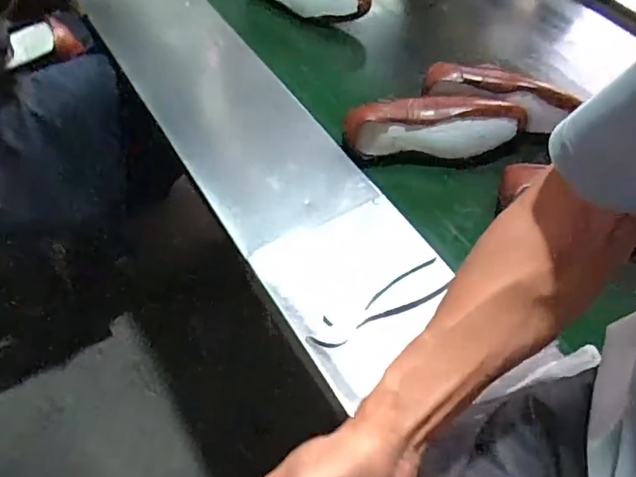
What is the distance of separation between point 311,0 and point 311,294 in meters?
0.66

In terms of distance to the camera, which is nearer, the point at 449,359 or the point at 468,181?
the point at 449,359

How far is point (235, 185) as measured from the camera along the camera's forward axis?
784 mm

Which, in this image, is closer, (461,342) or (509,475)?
(461,342)

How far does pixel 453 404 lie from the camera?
36.7 centimetres

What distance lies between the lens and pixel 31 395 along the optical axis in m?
1.25

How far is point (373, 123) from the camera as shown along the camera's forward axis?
81.5 cm

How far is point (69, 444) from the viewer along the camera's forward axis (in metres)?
1.27

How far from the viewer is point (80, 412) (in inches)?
50.61

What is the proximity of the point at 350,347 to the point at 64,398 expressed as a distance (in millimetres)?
914

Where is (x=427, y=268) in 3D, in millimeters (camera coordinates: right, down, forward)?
(141, 39, 706)

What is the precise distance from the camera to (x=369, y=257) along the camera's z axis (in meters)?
0.72

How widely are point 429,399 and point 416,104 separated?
1.918 ft

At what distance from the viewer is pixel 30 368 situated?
1241 mm

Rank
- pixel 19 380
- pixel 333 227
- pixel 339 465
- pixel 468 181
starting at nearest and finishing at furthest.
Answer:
pixel 339 465 < pixel 333 227 < pixel 468 181 < pixel 19 380

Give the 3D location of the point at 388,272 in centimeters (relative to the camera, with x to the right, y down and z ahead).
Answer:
(9.2, 4.3, 70.7)

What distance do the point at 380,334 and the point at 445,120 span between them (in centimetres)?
36.1

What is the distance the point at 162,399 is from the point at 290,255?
0.79 m

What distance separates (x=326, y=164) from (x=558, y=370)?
1.425ft

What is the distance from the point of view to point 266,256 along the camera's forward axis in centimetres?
71.3

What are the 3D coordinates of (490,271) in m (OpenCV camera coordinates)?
(0.122, 0.023, 0.385)

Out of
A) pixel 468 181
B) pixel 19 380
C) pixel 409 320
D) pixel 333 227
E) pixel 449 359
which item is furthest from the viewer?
pixel 19 380

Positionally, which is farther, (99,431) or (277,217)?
(99,431)
